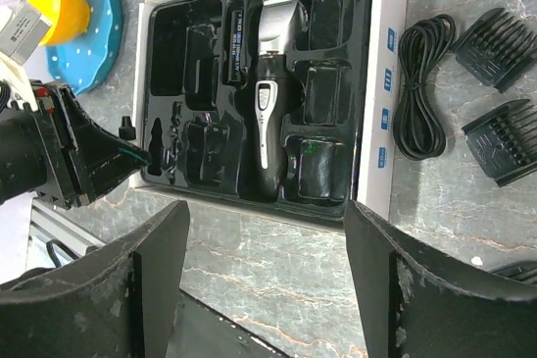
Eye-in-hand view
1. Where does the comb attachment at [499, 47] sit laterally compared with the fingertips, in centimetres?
That's 16.1 centimetres right.
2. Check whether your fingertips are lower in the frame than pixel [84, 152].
Yes.
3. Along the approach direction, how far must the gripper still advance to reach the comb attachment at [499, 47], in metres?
0.146 metres more.
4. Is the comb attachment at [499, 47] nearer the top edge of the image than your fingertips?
Yes.
